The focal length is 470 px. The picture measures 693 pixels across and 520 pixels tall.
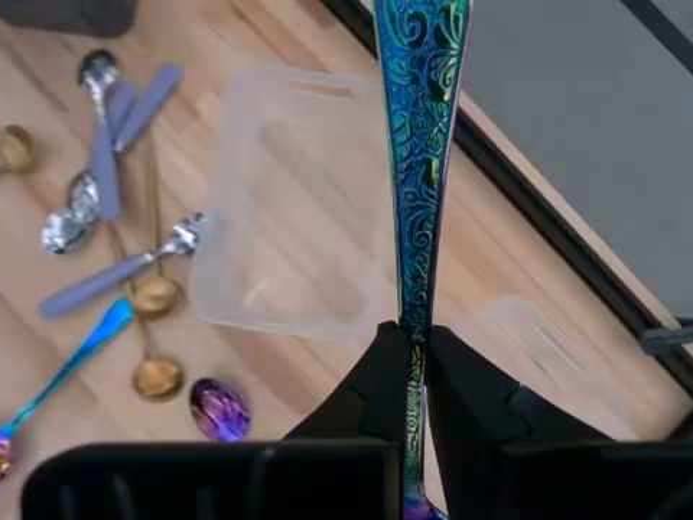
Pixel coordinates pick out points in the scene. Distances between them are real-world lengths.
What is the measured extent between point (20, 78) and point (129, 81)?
0.318 ft

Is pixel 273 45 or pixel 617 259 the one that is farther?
pixel 273 45

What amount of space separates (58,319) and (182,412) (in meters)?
0.134

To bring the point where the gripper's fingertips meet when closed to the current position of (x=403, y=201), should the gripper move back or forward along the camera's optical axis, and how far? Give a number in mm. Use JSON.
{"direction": "back", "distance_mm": 18}

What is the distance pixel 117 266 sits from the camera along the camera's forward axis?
1.339 feet

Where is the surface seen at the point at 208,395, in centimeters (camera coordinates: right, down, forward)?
(-11.1, 11.0, 38.8)

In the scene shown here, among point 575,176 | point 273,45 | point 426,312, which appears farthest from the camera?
point 575,176

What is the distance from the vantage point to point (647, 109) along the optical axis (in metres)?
1.290

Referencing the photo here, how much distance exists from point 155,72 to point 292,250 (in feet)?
0.676

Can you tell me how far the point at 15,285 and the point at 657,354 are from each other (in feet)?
1.861

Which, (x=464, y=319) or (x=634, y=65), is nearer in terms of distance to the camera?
(x=464, y=319)

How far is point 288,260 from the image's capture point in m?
0.422

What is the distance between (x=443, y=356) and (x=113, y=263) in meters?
0.401

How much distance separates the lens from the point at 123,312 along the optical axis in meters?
0.415

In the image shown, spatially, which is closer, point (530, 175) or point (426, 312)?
point (426, 312)

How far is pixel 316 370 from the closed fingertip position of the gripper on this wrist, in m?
0.317

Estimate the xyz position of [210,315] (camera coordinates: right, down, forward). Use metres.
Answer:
(-0.118, 0.049, 0.418)

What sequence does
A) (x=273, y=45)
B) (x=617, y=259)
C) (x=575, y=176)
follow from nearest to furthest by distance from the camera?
(x=617, y=259)
(x=273, y=45)
(x=575, y=176)

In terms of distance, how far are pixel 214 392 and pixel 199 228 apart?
139 mm

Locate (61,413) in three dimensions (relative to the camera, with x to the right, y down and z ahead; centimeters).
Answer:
(-24.1, 13.0, 41.1)

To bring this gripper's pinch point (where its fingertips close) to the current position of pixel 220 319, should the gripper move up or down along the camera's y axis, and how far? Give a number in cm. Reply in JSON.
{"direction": "down", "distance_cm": 3.3}

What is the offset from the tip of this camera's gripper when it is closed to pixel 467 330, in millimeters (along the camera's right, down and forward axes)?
(90, 44, 307)

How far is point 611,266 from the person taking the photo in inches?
15.90

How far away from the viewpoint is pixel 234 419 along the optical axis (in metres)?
0.396

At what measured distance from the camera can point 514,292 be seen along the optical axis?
16.42 inches

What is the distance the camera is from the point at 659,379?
0.408m

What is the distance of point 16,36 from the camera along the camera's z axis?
442mm
